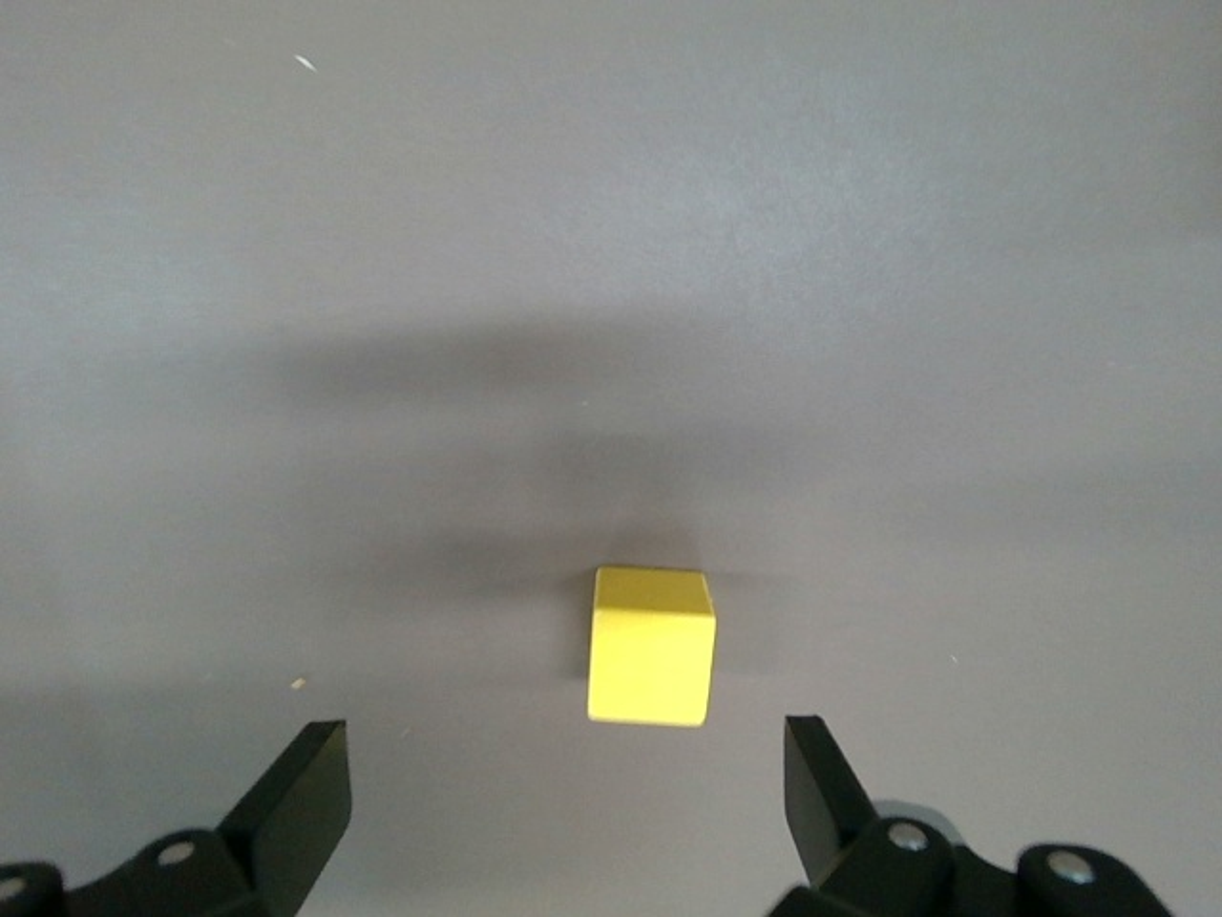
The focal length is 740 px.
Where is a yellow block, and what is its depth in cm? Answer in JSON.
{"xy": [653, 644], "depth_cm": 29.7}
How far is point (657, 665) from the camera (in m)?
0.300
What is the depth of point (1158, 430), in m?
0.317
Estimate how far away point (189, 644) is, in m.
0.354
